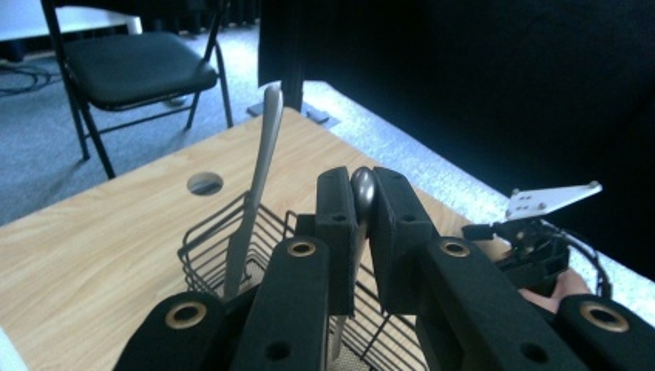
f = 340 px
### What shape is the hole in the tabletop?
The hole in the tabletop is round.

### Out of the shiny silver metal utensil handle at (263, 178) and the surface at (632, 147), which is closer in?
the shiny silver metal utensil handle at (263, 178)

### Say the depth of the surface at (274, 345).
4.9 cm

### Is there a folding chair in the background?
Yes, there is.

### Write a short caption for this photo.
A black gripper holds a metal utensil over a wire basket on a wooden table.

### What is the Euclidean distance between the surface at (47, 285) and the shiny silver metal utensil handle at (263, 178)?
26.4 cm

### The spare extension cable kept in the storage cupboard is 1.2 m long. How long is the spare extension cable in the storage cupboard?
1.2 m

